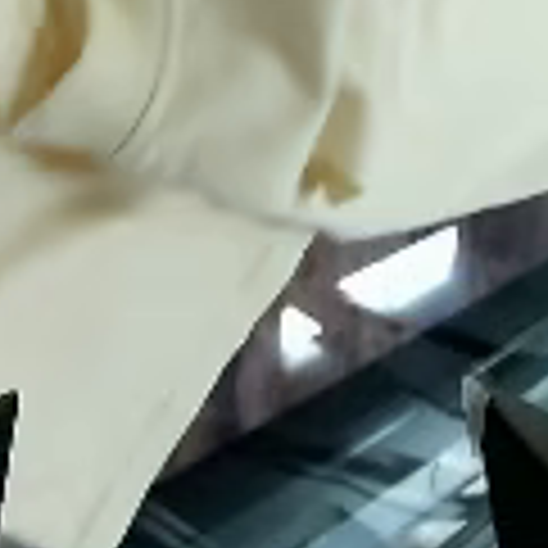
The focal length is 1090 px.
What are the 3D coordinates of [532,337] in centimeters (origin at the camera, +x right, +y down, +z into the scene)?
(15.5, 3.8, 65.9)

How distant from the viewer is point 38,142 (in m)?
0.31

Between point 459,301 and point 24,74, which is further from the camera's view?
point 459,301

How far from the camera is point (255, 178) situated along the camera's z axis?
0.34 m

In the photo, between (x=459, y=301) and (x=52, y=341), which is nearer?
(x=52, y=341)

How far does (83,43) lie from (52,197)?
0.166 feet

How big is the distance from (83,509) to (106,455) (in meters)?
0.02

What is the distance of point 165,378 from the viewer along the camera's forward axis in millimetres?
386

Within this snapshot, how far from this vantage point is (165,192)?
1.168ft

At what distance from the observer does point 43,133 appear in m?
0.31

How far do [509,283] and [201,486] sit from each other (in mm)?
242

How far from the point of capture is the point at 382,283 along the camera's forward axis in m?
0.51

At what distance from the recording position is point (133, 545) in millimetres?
427

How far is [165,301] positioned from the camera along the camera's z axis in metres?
0.37

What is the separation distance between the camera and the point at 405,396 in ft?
1.84

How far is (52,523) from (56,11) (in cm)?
17.2

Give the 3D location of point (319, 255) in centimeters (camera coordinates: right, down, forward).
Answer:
(1.9, -0.8, 45.7)

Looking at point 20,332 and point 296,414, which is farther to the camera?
point 296,414

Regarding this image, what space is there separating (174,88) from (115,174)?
3.7cm

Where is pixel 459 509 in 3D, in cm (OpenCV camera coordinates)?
(10.7, 13.7, 63.6)
